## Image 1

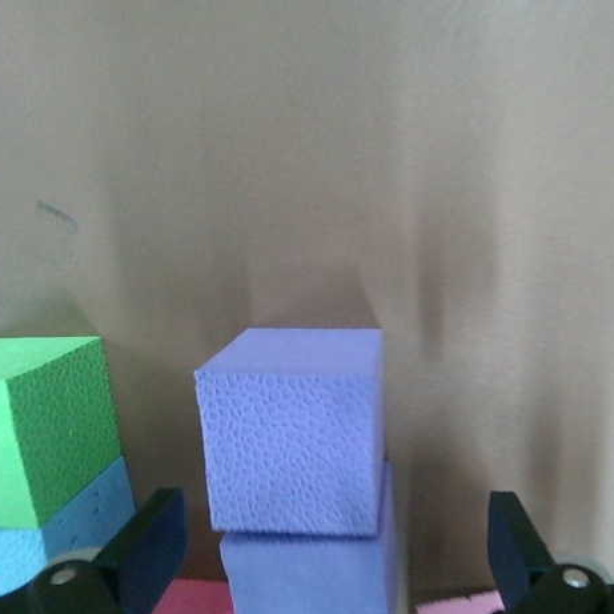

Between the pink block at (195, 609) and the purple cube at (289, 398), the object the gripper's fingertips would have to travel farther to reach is the pink block.
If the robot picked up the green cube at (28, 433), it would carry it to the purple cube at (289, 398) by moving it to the right in the frame.
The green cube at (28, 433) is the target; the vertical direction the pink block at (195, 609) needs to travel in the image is up.
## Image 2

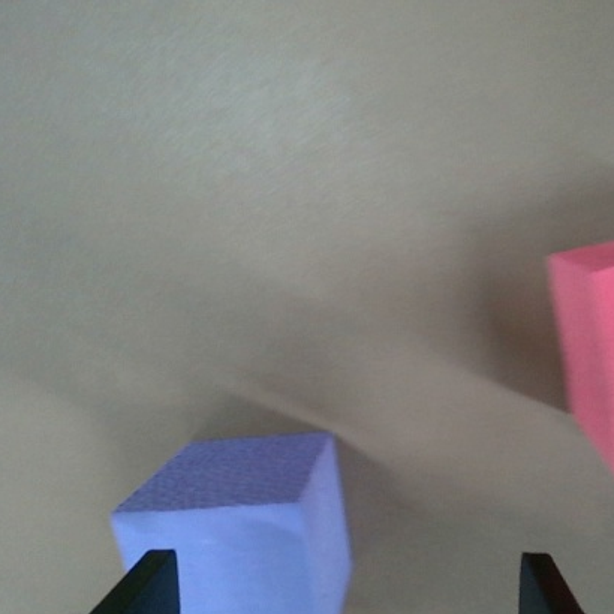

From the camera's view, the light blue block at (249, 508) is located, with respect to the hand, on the left.
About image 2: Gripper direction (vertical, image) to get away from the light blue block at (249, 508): down.
